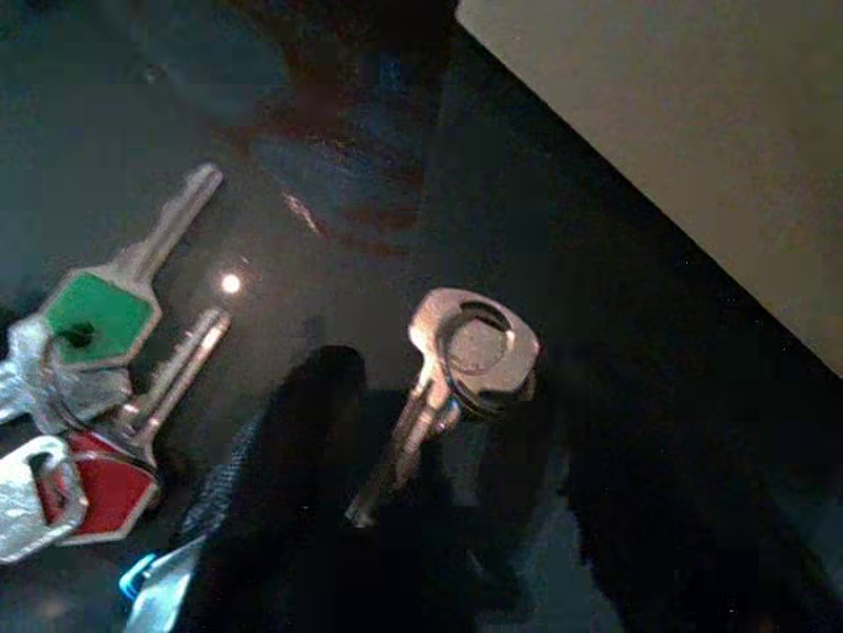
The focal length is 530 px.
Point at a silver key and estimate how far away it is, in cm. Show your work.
Pixel: (28, 533)
Edges: (43, 437), (43, 547)
Apparent size = 547 - 437 = 110 px
Actual size ≈ 2.2 cm
Distance = focal length · actual size / apparent size = 530 · 2.2 / 110 = 10.6 cm
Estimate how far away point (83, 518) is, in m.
0.11
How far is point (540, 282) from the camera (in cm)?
13.1
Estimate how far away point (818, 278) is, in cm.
11.1
